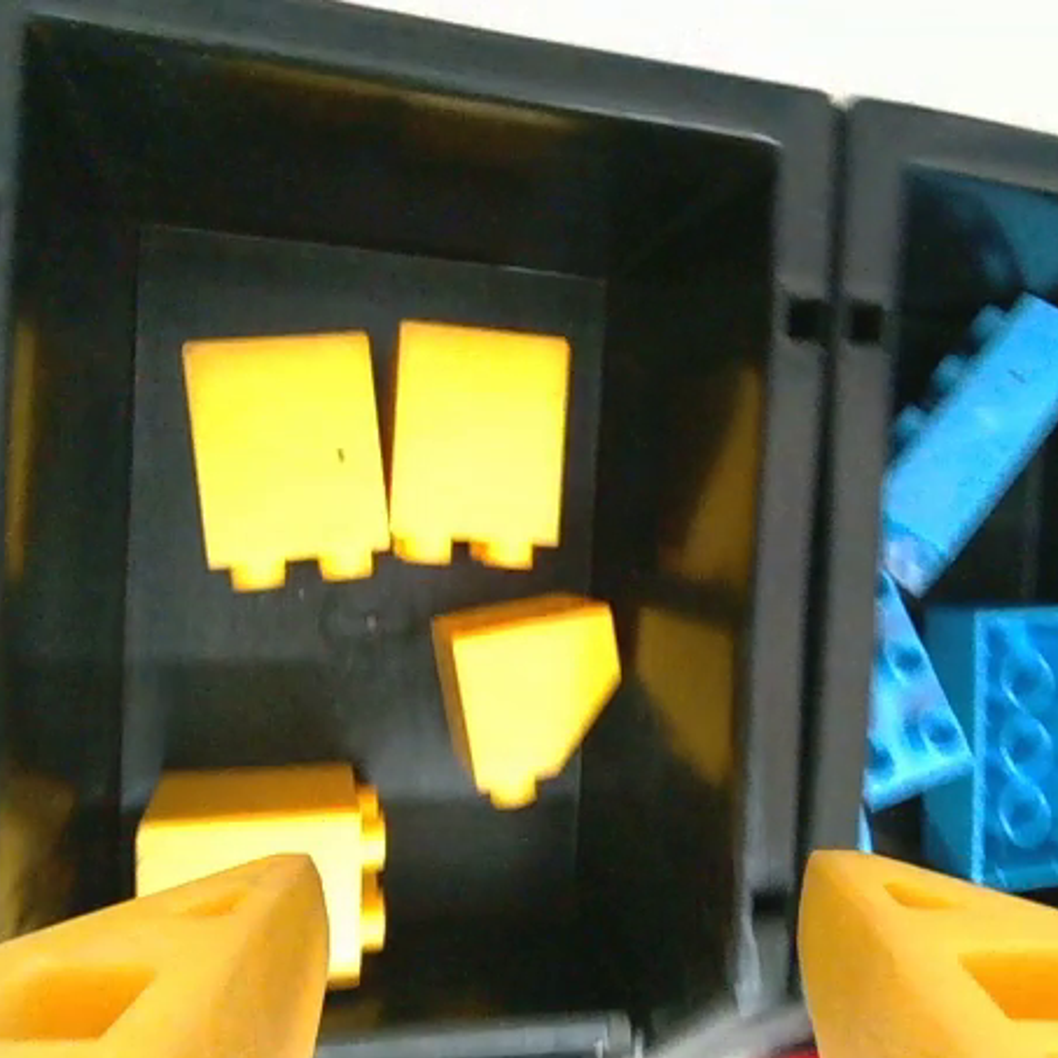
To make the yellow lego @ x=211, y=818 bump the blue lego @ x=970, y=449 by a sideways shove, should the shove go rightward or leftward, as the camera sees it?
Rightward
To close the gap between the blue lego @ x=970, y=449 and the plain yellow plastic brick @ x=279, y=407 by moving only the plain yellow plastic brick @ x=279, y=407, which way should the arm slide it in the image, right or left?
Right
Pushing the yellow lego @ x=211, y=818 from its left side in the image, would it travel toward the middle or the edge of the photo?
The middle
